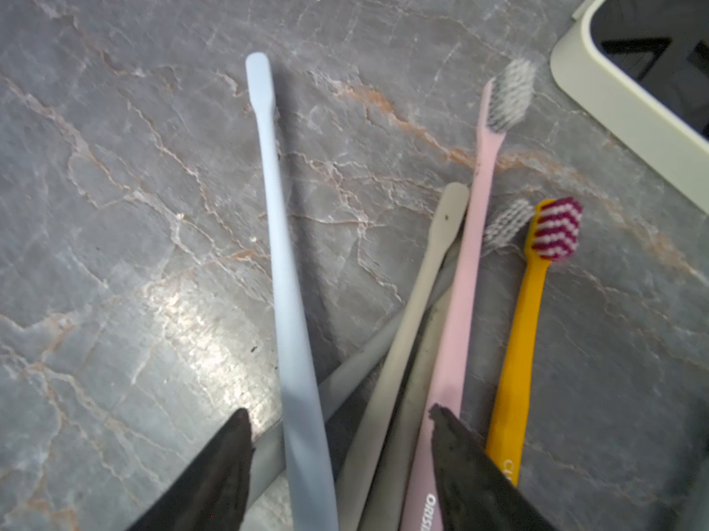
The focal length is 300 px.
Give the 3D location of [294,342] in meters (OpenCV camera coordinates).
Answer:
(-0.021, 0.025, 0.105)

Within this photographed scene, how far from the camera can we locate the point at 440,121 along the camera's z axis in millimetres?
136

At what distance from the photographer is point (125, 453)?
0.12 m

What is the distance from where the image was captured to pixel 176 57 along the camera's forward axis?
134 mm

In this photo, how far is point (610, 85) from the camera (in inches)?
4.96

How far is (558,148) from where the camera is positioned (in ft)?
0.45

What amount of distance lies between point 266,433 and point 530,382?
10.9 centimetres

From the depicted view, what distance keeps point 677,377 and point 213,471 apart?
17.6 cm

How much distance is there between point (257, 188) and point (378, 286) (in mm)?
67

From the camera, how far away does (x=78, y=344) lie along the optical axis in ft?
0.39

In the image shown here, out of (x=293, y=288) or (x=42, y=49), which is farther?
(x=42, y=49)

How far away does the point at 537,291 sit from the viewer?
125 mm

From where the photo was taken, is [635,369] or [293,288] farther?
[635,369]

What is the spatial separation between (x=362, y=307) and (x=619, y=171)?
0.416ft

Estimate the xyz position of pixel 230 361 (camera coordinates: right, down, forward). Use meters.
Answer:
(-0.052, 0.037, 0.122)

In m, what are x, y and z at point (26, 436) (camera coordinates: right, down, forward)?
(-0.133, 0.065, 0.116)

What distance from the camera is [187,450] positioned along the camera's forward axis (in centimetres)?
11.8

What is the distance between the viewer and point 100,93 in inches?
5.13

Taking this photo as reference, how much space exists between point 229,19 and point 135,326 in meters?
0.14

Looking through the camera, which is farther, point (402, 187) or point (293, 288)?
point (402, 187)

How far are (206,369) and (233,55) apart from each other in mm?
132
